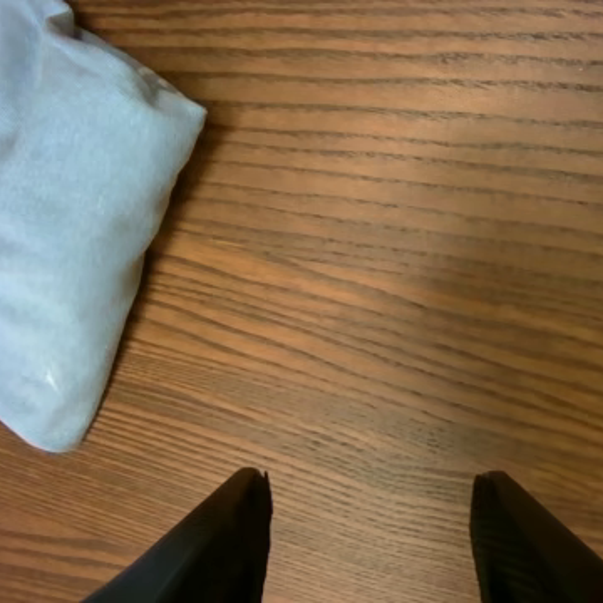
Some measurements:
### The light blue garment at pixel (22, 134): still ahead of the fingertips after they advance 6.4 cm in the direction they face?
yes

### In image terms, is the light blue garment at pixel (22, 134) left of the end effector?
yes

